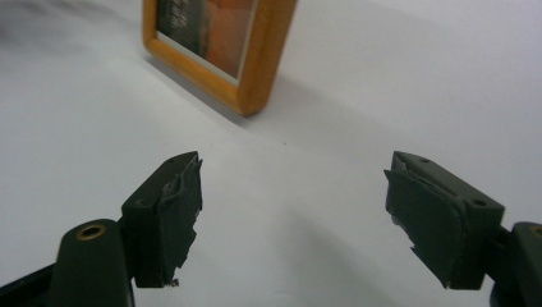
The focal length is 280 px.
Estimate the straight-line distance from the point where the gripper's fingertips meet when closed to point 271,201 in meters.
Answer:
0.046

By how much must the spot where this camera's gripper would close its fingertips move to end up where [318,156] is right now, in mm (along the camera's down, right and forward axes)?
(-4, 21, 57)

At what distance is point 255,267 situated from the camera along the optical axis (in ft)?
0.436

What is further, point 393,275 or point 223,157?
point 223,157

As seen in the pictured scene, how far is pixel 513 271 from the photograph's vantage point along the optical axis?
61mm

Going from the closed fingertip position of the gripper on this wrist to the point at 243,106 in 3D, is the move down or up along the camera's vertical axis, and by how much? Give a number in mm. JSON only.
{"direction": "up", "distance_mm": 36}

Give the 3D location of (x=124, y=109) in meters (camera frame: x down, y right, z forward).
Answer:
(-0.031, -0.104, 0.198)

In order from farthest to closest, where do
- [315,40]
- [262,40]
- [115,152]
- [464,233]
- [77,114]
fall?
[315,40], [77,114], [115,152], [262,40], [464,233]

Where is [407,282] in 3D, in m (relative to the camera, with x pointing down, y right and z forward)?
(0.059, 0.063, 0.127)

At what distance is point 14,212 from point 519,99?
1.065ft

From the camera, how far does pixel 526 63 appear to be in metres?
0.213

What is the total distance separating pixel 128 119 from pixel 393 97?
0.610 feet

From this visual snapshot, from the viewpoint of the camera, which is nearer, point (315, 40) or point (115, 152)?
point (115, 152)

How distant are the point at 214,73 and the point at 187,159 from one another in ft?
0.354

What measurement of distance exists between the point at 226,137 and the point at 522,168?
0.579 feet

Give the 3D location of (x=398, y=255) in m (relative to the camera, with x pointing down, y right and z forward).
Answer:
(0.050, 0.062, 0.134)

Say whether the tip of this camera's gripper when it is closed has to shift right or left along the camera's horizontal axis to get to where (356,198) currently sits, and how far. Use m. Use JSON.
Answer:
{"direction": "right", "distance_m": 0.038}

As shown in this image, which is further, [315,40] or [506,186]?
[315,40]

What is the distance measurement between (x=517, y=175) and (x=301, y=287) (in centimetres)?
13.9

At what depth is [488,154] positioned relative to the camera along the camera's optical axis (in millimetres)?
166

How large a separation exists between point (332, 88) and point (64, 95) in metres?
0.200

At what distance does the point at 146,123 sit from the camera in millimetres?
189

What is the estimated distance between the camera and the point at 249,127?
18.5cm

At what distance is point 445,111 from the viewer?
0.187 m

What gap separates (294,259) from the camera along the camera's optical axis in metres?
0.135

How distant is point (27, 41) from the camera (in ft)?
0.811

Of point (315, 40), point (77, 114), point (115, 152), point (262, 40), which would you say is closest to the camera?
point (262, 40)
